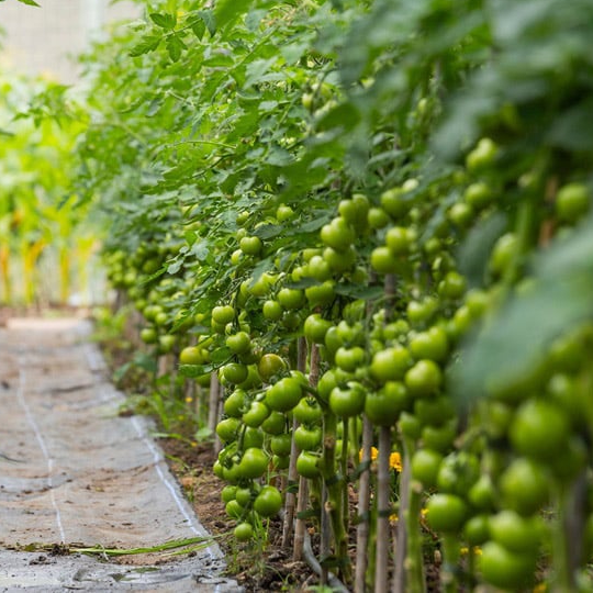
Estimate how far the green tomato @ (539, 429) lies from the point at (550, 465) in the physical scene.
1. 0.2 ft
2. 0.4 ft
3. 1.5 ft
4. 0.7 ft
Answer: 1
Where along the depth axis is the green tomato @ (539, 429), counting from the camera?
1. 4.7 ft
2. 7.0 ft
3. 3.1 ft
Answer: 1
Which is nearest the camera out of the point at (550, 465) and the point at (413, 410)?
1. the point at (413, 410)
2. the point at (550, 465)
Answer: 2
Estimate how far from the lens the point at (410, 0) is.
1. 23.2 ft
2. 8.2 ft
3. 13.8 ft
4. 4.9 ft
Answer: 4
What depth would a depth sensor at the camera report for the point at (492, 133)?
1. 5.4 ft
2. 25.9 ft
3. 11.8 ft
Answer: 1
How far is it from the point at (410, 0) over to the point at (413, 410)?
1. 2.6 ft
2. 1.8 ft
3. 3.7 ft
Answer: 2
